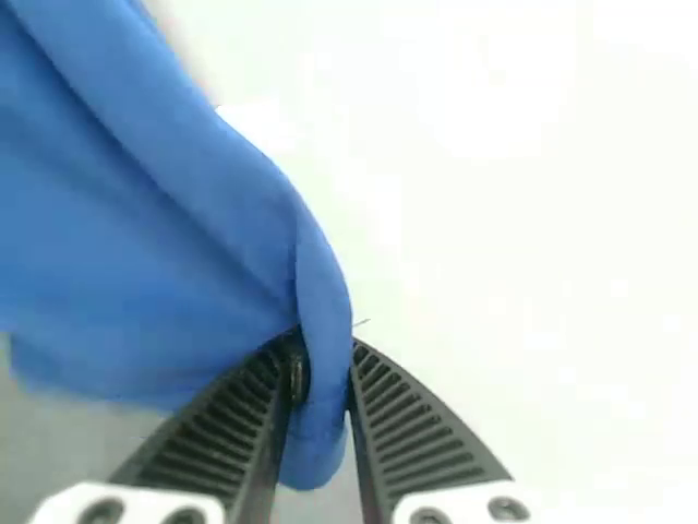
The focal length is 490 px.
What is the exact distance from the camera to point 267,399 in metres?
0.107

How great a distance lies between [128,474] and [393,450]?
0.148 ft

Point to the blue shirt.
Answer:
[131, 251]

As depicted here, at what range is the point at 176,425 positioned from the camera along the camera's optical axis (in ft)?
0.304

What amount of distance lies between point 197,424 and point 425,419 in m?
0.044

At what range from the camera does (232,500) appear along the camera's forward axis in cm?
7.9

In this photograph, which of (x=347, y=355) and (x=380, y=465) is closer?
(x=380, y=465)

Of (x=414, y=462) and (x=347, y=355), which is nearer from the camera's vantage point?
(x=414, y=462)

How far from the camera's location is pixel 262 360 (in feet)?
0.384

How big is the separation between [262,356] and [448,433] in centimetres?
4.8

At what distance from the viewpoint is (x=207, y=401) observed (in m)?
0.100

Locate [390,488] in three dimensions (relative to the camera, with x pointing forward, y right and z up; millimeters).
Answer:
(83, 5, -38)

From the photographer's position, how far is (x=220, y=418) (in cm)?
9.7

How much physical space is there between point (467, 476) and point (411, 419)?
1.7cm

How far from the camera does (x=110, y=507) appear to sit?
7.1 cm

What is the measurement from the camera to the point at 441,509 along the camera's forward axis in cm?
7.5

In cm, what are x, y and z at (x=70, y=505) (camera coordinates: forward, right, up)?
(7.1, -4.2, -3.5)
